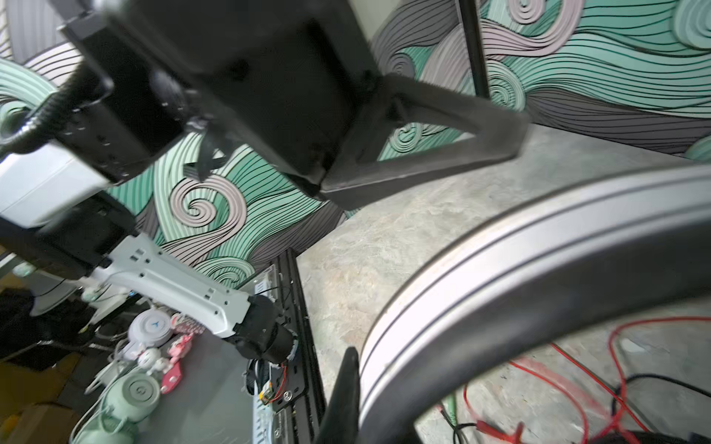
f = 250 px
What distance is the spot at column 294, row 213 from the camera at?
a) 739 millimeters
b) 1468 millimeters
a)
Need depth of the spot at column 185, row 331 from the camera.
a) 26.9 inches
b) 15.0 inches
a)
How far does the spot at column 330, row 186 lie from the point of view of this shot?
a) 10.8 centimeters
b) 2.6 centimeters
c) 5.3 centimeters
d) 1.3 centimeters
a)
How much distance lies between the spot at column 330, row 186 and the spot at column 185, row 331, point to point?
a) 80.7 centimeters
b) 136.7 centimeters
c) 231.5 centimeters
a)
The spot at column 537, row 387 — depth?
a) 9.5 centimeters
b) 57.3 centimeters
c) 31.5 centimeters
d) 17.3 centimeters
c)
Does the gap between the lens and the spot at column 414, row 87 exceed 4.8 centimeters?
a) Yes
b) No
a)
